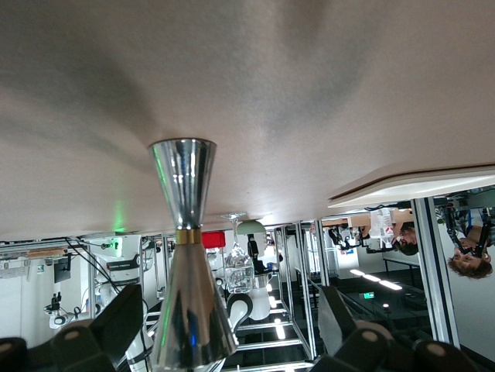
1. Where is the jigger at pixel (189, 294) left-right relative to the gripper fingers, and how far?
left by 20mm
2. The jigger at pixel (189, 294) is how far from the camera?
~154mm
